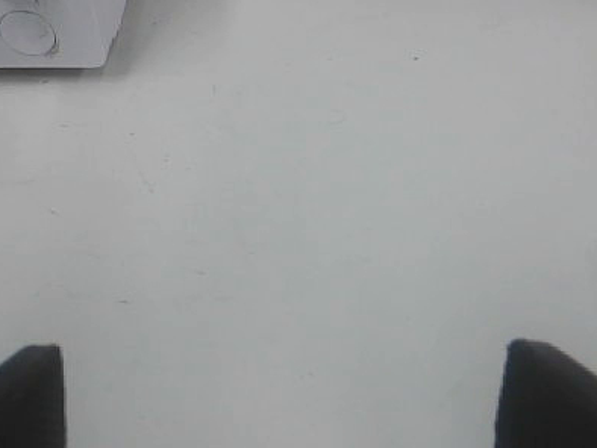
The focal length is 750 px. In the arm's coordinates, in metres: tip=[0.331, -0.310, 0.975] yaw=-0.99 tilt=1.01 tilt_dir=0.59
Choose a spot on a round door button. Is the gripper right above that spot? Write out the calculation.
Round door button: pixel (28, 32)
Spot straight below the gripper: below the image
Gap right in the image ≈ -0.159 m
Gap up in the image ≈ 0.340 m
Image right, in the arm's axes = (cos(yaw), sin(yaw)) = (cos(-0.99), sin(-0.99)) = (0.549, -0.836)
Image up, in the arm's axes = (-sin(yaw), cos(yaw)) = (0.836, 0.549)
Move = gap right × image right + gap up × image up = -0.159 × (0.549, -0.836) + 0.340 × (0.836, 0.549) = (0.197, 0.320) m
New position = tip + move = (0.331, -0.310) + (0.197, 0.320) = (0.528, 0.010) m
Length of the move = √(0.197² + 0.320²) = 0.376 m
Lined up (within 0.02 m)? 0.376 ≥ 0.02, so no
